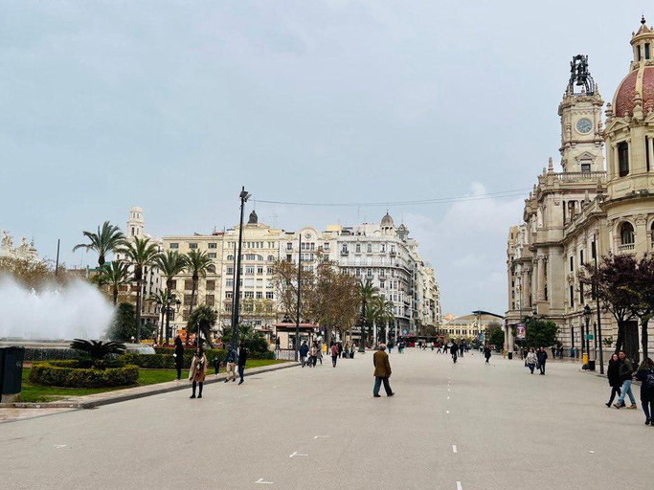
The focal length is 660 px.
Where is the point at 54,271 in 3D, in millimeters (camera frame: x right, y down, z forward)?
(-32260, 3116, 78525)

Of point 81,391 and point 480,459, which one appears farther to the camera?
point 81,391

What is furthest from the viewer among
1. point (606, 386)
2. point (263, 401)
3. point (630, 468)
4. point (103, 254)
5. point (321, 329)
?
point (321, 329)

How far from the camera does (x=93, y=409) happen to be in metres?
16.3

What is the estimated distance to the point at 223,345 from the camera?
5659 cm

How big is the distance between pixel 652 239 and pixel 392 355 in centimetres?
2760

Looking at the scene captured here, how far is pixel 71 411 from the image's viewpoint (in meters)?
15.7

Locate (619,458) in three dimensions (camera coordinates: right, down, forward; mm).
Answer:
(4428, 3245, 9899)

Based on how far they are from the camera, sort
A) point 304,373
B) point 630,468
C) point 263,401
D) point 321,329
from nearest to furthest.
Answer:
1. point 630,468
2. point 263,401
3. point 304,373
4. point 321,329

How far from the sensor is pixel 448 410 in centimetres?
1637

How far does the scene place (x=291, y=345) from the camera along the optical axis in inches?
2612

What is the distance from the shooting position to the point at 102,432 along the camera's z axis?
12138 millimetres

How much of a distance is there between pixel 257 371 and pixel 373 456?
77.0 ft

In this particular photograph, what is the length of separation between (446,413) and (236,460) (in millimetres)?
7518

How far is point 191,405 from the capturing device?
17229mm

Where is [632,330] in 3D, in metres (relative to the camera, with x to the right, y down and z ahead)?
(23.00, 6.46, 49.15)

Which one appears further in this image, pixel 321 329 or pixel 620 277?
pixel 321 329

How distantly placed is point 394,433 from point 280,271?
57456mm

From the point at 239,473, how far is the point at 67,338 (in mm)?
38940

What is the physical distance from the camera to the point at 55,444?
422 inches

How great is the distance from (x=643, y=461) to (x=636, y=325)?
42784 mm

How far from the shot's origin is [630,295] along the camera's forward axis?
108ft

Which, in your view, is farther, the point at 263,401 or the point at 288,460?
the point at 263,401
